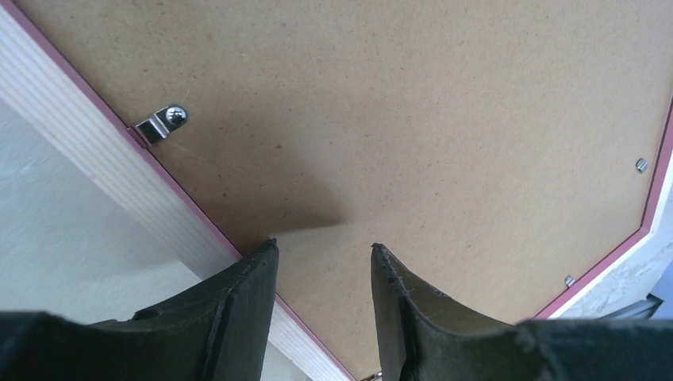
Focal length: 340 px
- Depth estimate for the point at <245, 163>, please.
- Judging by eye, the point at <245, 163> is 13.6 centimeters from the camera.
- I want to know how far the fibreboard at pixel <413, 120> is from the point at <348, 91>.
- Straight-line distance, the fibreboard at pixel <413, 120> to the point at <348, 91>: 3.8 centimeters.
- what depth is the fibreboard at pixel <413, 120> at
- From the viewpoint of this photo, the fibreboard at pixel <413, 120> is 16.0 centimeters away.
